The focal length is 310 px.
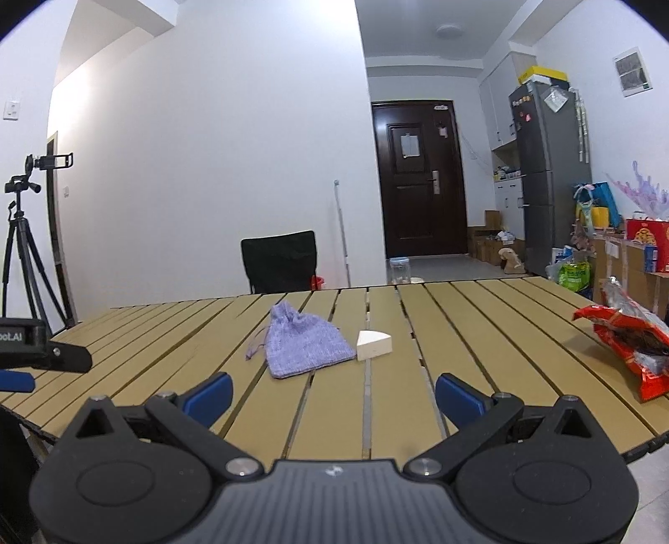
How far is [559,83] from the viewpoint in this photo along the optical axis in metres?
1.73

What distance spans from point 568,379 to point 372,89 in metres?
4.51

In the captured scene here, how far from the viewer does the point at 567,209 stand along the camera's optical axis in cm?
201.2

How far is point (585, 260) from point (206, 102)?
305.9 cm

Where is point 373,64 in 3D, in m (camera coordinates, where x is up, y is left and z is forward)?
(3.179, -0.494, 3.229)

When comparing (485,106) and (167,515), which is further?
(485,106)

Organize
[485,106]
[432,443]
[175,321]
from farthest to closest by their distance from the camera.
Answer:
[485,106]
[175,321]
[432,443]

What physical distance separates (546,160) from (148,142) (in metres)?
3.16

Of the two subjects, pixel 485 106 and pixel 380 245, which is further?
pixel 485 106

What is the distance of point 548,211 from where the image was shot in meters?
2.09

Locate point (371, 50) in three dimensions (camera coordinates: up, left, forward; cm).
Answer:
(332.0, -46.6, 308.4)

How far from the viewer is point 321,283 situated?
1.77 meters

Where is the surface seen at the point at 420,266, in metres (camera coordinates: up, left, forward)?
(0.432, -0.998, 3.563)

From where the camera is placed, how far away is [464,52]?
9.220 feet

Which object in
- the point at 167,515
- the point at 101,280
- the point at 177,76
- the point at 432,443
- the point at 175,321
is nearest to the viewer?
the point at 167,515

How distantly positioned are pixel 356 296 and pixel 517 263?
2.81 metres

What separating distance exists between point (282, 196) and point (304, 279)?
0.69 m

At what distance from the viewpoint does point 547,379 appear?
0.25 metres

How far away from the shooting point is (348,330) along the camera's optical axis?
0.45m

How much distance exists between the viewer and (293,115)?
1.67 metres

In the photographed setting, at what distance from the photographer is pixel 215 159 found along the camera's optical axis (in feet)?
5.86

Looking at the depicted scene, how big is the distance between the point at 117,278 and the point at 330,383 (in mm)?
2550

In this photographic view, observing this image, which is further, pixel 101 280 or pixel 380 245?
pixel 101 280
